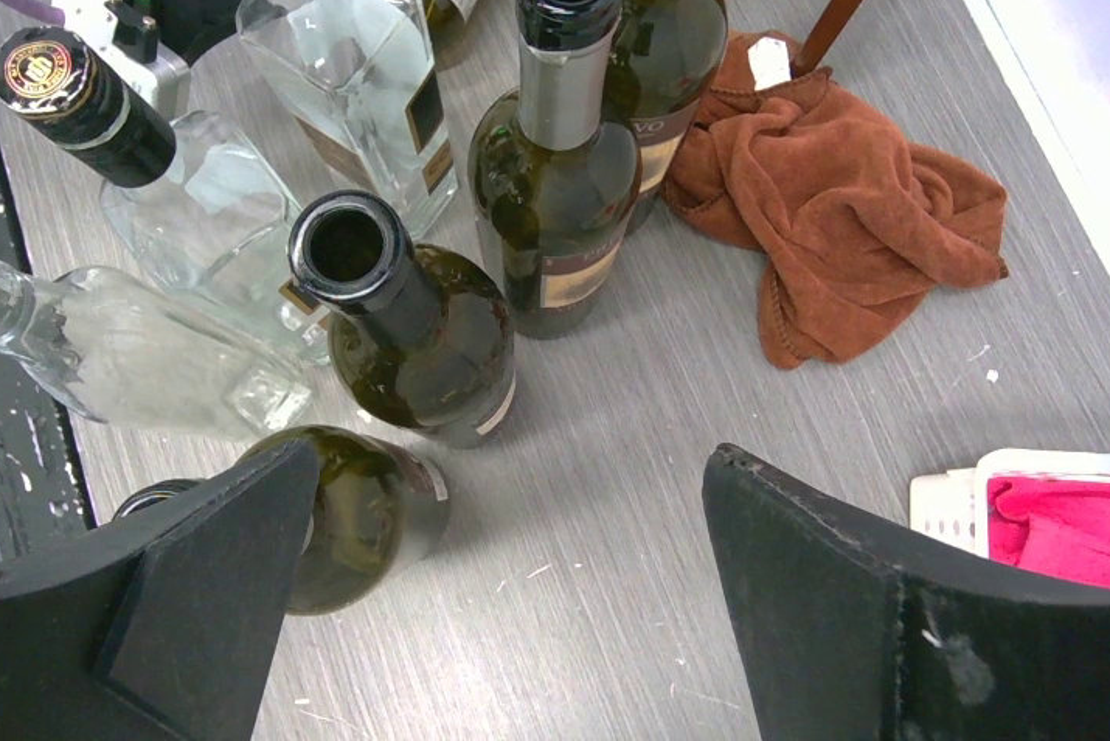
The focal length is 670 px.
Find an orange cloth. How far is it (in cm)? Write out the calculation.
Pixel: (801, 180)
Edges: (759, 319), (892, 123)
Apparent size = √((892 − 759)² + (319 − 123)²) = 237 px
Real size ≈ 14.4 cm
Depth = focal length × real size / apparent size = 670 × 14.4 / 237 = 40.7 cm
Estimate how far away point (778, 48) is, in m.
0.430
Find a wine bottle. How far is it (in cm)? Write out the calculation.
Pixel: (197, 204)
Edges: (121, 237), (245, 135)
Apparent size = √((245 − 121)² + (237 − 135)²) = 161 px
Real size ≈ 6.5 cm
Depth = focal length × real size / apparent size = 670 × 6.5 / 161 = 27.0 cm
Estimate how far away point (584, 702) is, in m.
0.418
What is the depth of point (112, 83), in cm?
19.8
